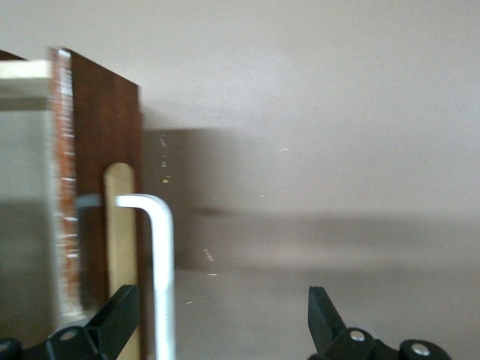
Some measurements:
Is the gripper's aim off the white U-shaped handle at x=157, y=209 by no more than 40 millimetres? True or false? false
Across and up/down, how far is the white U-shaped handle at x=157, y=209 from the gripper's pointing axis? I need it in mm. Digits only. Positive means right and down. -41, -45
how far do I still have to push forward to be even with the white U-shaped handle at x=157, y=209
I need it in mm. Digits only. 17
